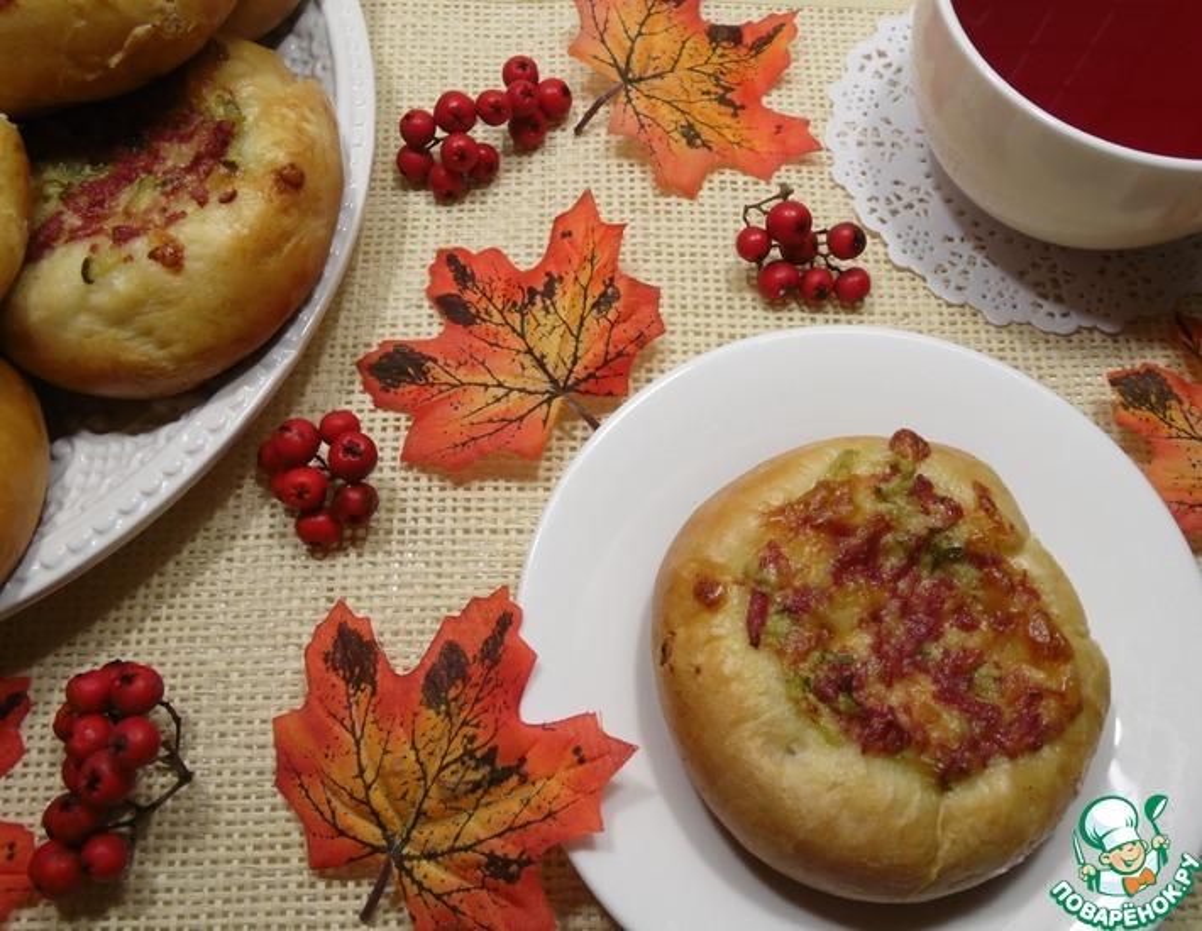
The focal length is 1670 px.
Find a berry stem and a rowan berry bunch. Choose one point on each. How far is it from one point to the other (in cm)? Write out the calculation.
Berry stem: at (173, 765), depth ~ 35.5 cm
Rowan berry bunch: at (104, 776), depth ~ 33.8 cm
Gap across the image ~ 1.0 cm
Depth gap = 35.5 - 33.8 = 1.7 cm
Total distance = sqrt(gap across the image**2 + depth gap**2) = sqrt(1.0**2 + 1.7**2) = 2.0 cm
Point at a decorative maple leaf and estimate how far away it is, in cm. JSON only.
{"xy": [515, 344], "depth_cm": 39.9}
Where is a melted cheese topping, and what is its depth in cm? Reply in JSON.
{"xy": [909, 620], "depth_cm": 32.9}
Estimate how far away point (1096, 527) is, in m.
0.359
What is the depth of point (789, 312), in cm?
41.5
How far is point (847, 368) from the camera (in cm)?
37.3
